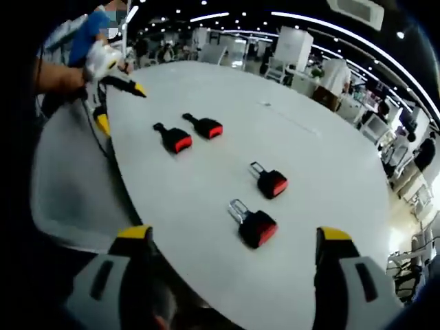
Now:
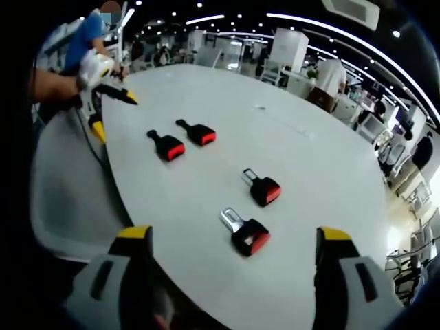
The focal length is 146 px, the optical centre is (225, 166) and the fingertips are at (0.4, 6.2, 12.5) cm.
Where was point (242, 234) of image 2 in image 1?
[249, 225]
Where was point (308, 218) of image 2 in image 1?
[313, 212]
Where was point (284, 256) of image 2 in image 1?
[290, 249]
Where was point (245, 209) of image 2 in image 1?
[252, 201]
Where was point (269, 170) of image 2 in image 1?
[275, 164]
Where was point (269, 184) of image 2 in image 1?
[276, 177]
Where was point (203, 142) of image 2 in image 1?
[211, 135]
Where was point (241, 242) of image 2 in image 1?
[248, 234]
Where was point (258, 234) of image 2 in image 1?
[266, 226]
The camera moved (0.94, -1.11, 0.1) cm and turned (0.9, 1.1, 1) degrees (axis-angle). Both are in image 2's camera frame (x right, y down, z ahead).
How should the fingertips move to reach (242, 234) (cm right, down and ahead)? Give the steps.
In image 1: (249, 225)
Lens distortion: small
Without the rotation = (249, 225) rotated by (-0.9, -1.1, -1) degrees = (247, 227)
Disparity in y = 227 − 234 = -7 px, too small to triangulate
Depth by eye ≈ 20.2 cm
Right of the camera ≈ 2.5 cm
Down from the camera ≈ 10.2 cm
From the fingertips = (right, down, depth) − fingertips = (2.5, 10.2, 20.2) − (0.4, 6.2, 12.5) = (2.1, 4.0, 7.7) cm
Is that point where the fingertips would close? no
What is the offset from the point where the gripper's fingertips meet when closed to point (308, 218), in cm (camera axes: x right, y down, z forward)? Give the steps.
In image 1: (313, 212)
Lens distortion: too large to triangulate
Depth by eye ≈ 25.4 cm
Right of the camera ≈ 17.3 cm
Down from the camera ≈ 11.0 cm
From the fingertips = (right, down, depth) − fingertips = (17.3, 11.0, 25.4) − (0.4, 6.2, 12.5) = (16.9, 4.8, 12.9) cm
Is that point where the fingertips would close? no
